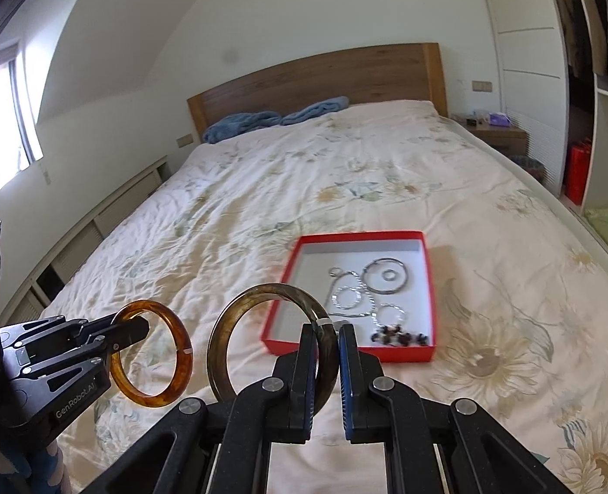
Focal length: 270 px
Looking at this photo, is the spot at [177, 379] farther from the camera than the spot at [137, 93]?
nope
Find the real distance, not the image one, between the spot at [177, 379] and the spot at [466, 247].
41.3 centimeters
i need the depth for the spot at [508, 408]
Around 17.4 centimeters.
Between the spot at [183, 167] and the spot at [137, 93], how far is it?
~108.6 centimeters
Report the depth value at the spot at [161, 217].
I'd estimate 93.3 centimeters.
